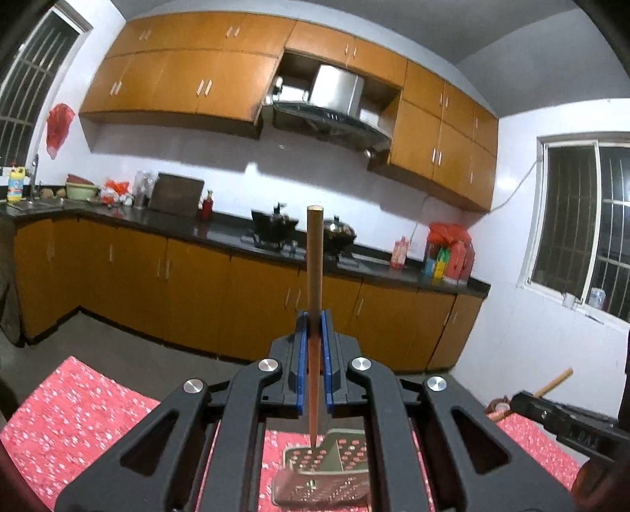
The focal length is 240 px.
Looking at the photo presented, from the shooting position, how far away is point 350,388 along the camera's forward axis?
68mm

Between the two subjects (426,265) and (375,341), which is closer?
(375,341)

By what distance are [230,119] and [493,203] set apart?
2193mm

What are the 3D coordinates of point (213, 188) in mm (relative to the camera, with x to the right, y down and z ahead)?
(-760, -503, 1671)

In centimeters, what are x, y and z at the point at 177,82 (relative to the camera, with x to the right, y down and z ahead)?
(-92.4, -116.8, 113.0)

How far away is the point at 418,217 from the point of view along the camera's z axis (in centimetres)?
200.6

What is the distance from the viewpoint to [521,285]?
1317 mm

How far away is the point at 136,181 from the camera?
1.43m

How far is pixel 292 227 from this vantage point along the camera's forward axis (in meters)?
1.51

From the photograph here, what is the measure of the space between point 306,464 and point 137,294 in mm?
1409

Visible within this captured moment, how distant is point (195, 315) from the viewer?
4.136 feet

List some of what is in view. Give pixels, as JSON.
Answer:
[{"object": "perforated holder", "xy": [327, 478]}]

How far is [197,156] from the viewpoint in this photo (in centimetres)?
160.2

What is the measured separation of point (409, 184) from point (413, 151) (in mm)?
392

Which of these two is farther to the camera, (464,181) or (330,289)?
(464,181)

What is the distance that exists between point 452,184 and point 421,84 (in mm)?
841

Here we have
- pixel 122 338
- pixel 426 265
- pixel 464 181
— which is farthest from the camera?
pixel 426 265

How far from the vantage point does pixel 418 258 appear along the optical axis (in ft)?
6.80
